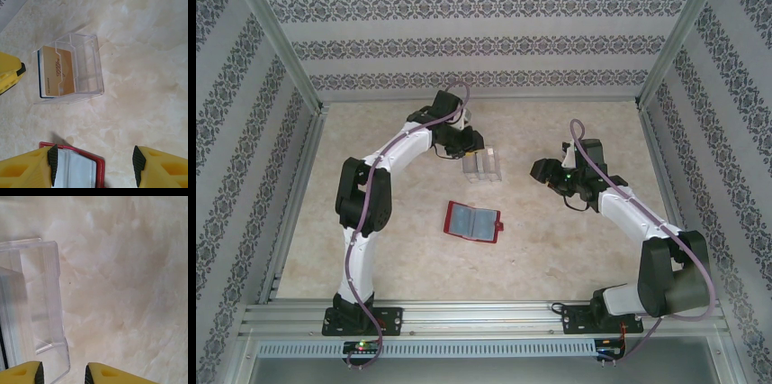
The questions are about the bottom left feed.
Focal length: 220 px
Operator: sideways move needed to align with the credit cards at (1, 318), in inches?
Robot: left by 2.0 in
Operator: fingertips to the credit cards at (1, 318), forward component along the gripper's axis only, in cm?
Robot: about 8.0 cm
